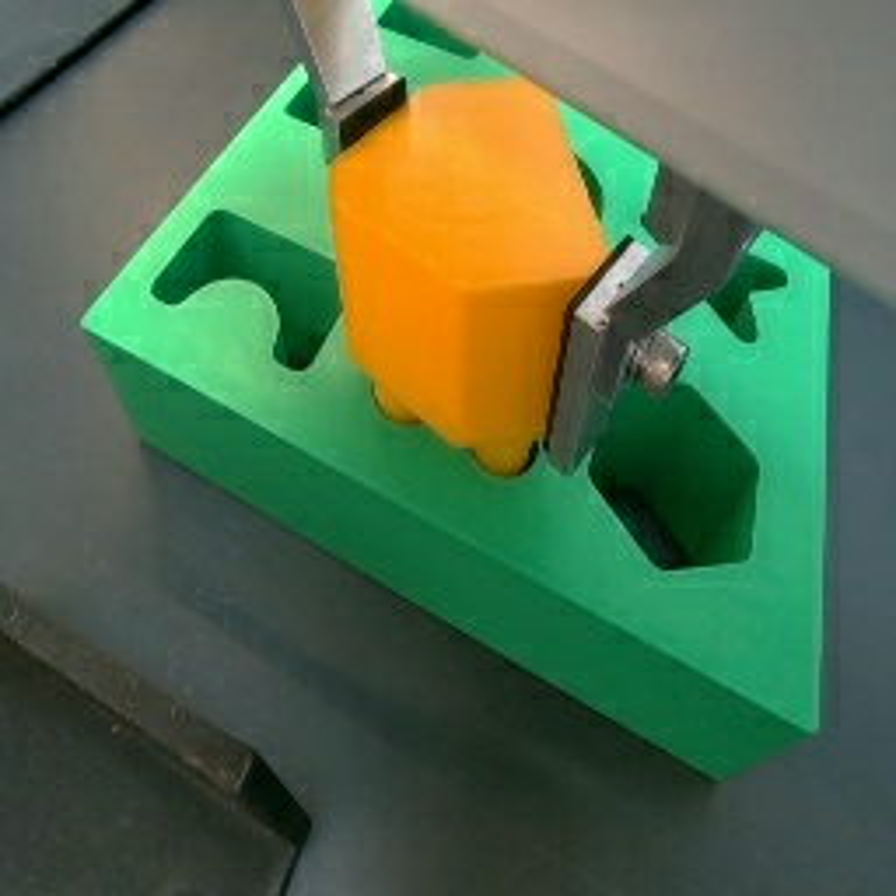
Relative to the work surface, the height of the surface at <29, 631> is 54 mm.
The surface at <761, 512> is 50 mm above the work surface.
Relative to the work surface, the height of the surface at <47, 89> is 0 mm.
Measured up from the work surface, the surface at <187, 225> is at 51 mm.
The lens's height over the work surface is 184 mm.
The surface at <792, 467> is 50 mm above the work surface.
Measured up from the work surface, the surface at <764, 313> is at 51 mm.
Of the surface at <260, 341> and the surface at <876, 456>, the surface at <260, 341> is higher.
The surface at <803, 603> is 50 mm above the work surface.
